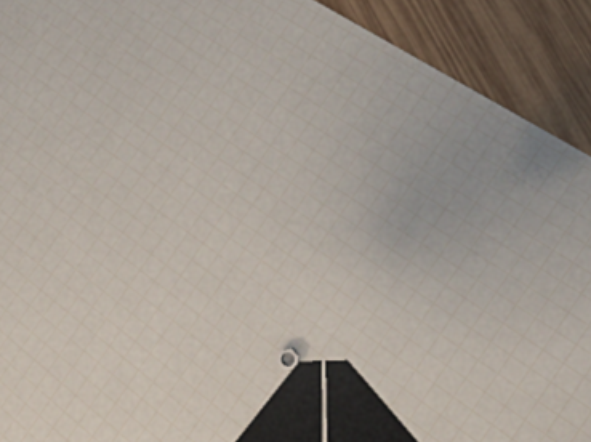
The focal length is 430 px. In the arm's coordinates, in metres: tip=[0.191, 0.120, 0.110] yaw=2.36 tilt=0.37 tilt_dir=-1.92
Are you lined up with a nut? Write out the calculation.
Nut: at (282, 362)
Where the gripper would land: (348, 354)
Offset right in the image ≈ -0.033 m
Offset up in the image ≈ -0.004 m
Image right, in the arm's axes = (cos(yaw), sin(yaw)) = (cos(2.36), sin(2.36)) = (-0.710, 0.704)
Image up, in the arm's axes = (-sin(yaw), cos(yaw)) = (-0.704, -0.710)
Move = offset right · image right + offset up · image up = -0.033 · (-0.710, 0.704) + (-0.004) · (-0.704, -0.710) = (0.026, -0.020) m
Goal = tip + move = (0.191, 0.120) + (0.026, -0.020) = (0.217, 0.100) m
Distance to move = √(0.026² + (-0.020)²) = 0.033 m
Lined up (within 0.02 m)? 0.033 ≥ 0.02, so no
